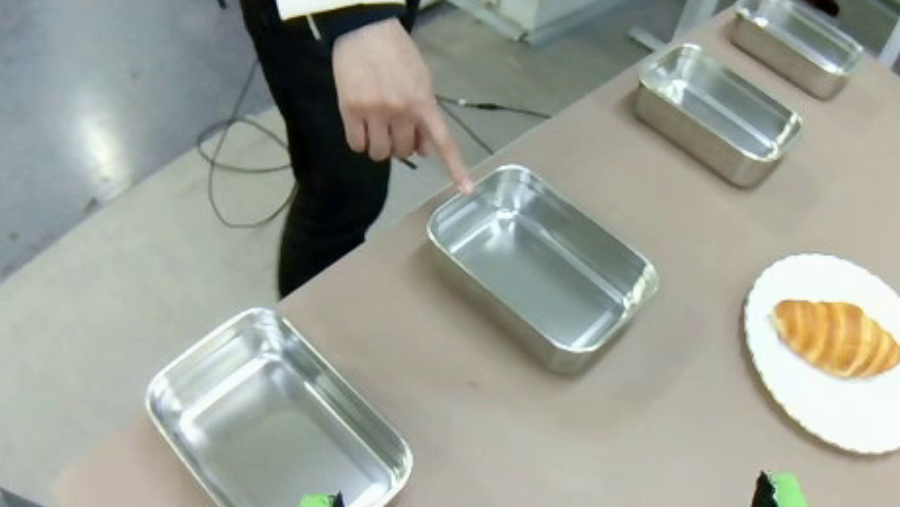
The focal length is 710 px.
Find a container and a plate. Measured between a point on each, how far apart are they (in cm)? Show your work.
Container: pixel (544, 266), depth ≈ 64.2 cm
Plate: pixel (848, 416), depth ≈ 59.4 cm
Offset in the image plane ≈ 31.3 cm
Depth offset = 64.2 - 59.4 = 4.8 cm
Straight-line distance = √(offset in the image plane² + depth offset²) = √(31.3² + 4.8²) = 31.7 cm
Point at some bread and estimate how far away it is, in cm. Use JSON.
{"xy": [836, 338], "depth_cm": 60.7}
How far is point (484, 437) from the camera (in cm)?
55.1
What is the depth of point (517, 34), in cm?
228.7
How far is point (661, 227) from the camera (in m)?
0.702
